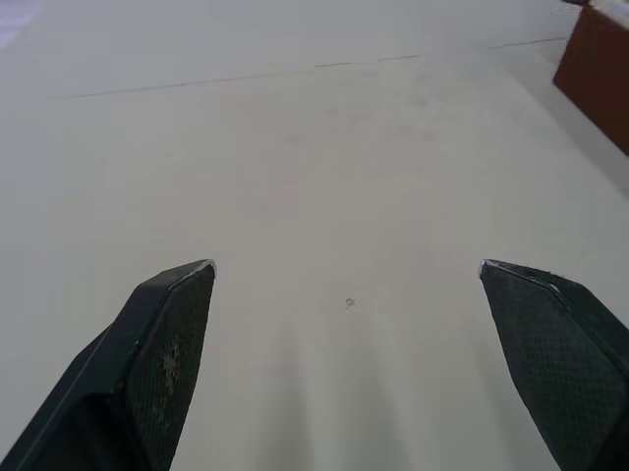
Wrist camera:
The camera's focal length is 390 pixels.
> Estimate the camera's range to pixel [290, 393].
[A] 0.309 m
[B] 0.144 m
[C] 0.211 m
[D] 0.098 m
[B] 0.144 m
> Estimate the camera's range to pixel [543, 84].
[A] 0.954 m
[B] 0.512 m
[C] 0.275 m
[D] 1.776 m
[C] 0.275 m
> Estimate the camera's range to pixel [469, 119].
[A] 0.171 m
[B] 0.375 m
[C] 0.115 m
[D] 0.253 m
[D] 0.253 m
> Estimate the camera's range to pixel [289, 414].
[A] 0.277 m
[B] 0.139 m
[B] 0.139 m
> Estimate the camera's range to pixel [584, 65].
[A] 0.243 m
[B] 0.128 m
[A] 0.243 m
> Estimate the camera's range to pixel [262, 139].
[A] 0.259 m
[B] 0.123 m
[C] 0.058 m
[A] 0.259 m
